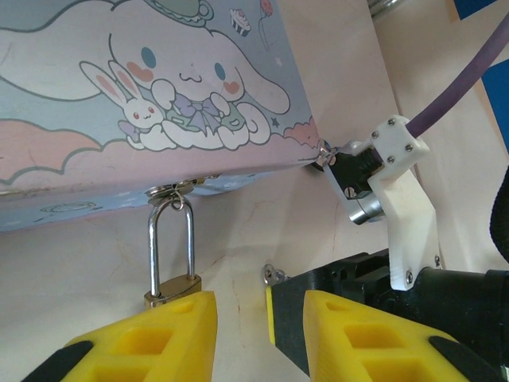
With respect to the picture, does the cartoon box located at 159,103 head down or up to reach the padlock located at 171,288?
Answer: down
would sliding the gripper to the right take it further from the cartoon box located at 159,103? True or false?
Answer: true
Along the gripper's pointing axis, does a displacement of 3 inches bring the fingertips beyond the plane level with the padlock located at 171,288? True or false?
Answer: true
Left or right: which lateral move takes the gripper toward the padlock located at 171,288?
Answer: left
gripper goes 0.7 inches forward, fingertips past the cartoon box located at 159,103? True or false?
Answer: false
